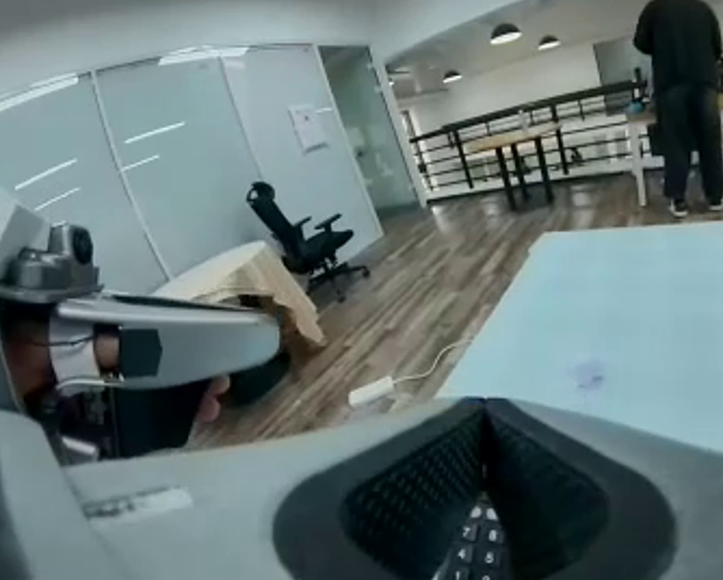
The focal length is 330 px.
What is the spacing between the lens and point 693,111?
1.063m

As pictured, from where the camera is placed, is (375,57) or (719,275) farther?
(375,57)

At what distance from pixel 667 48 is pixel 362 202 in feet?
10.605

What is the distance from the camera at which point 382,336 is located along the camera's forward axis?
81.14 inches

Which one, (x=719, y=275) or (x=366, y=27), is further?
(x=366, y=27)

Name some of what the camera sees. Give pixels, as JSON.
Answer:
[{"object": "calculator", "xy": [477, 561]}]

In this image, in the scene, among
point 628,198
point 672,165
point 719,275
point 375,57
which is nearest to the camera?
point 719,275

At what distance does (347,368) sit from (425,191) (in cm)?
313.4

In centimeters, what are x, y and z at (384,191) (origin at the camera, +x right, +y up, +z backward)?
(25.1, 125.9, -415.9)

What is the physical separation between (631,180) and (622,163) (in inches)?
16.40

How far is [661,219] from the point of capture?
1.552 m

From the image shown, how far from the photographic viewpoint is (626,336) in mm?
308

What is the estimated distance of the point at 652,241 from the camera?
1.376 ft

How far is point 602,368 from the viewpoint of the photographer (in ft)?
0.973

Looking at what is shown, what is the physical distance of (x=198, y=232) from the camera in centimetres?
265.2

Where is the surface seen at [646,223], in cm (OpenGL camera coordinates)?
(190.9, 40.8, -161.8)

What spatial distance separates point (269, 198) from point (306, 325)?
996mm

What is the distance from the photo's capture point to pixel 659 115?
49.95 inches
